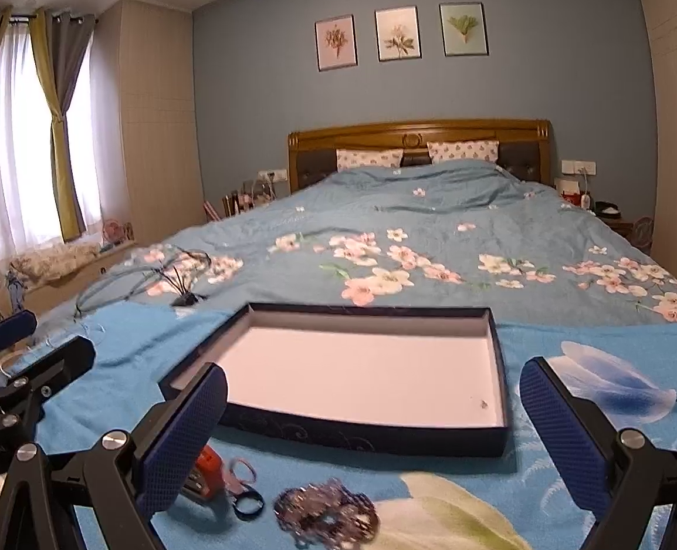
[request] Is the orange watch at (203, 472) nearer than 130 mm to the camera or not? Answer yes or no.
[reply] no
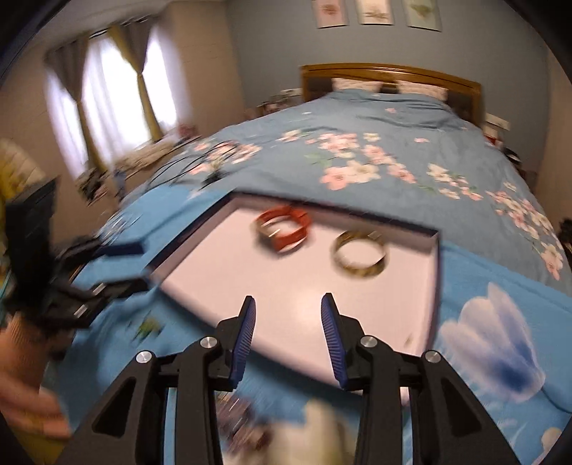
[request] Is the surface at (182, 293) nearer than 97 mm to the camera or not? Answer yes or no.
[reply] no
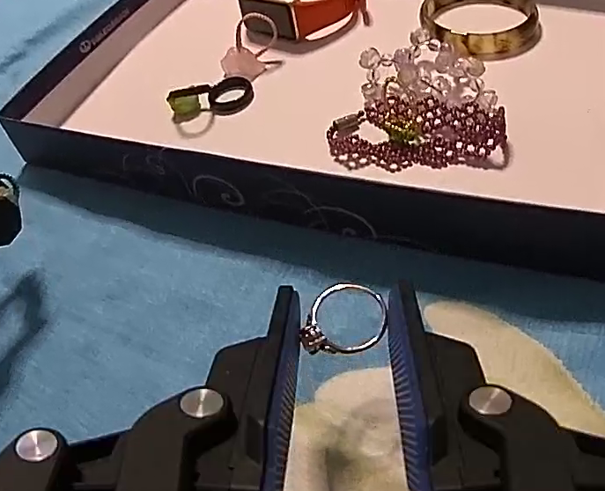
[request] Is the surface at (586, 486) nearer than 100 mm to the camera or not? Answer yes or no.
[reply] yes
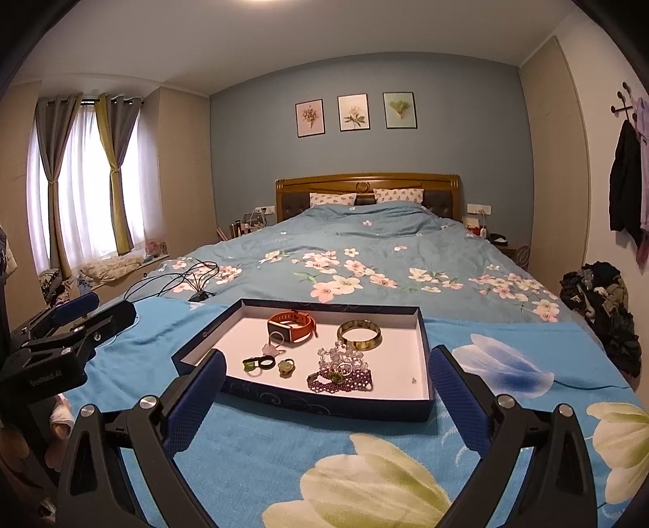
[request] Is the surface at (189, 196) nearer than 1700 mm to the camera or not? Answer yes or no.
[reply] no
